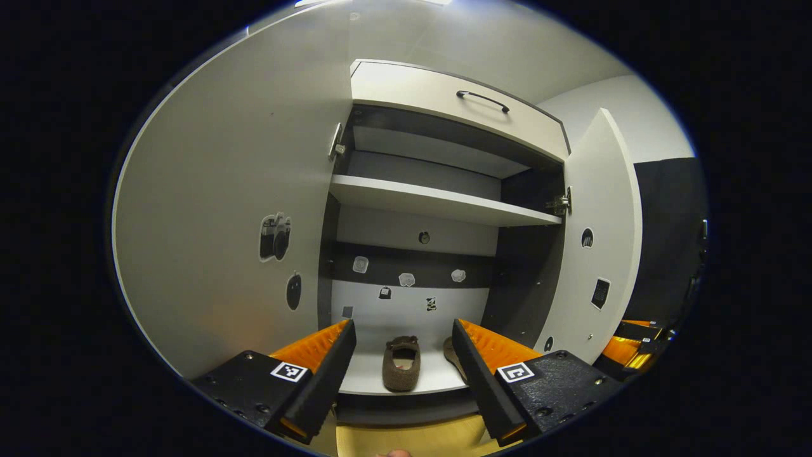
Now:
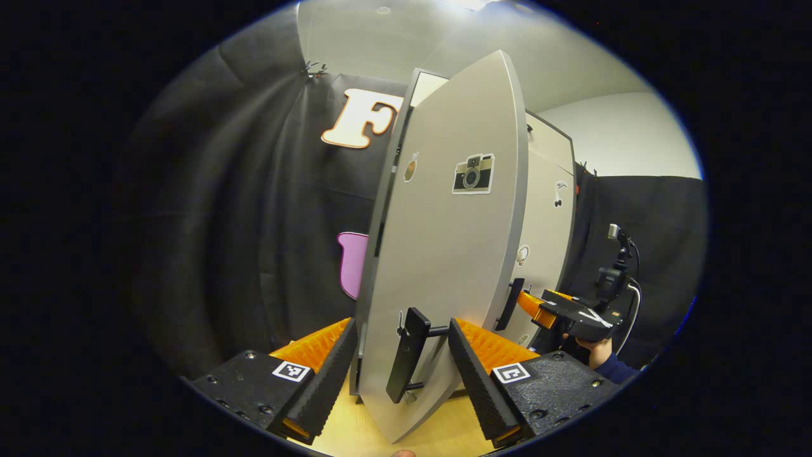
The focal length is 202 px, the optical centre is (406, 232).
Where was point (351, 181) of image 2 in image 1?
hidden
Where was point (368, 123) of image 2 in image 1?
hidden
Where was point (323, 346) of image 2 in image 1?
on the gripper
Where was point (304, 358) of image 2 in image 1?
on the gripper
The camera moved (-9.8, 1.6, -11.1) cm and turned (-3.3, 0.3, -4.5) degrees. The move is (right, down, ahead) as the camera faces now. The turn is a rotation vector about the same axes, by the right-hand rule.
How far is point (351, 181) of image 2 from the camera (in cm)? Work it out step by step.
Same point in image 1: hidden, so can't triangulate
Depth ≈ 66.5 cm
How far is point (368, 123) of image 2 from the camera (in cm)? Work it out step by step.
Same point in image 1: hidden, so can't triangulate
Depth ≈ 65.4 cm
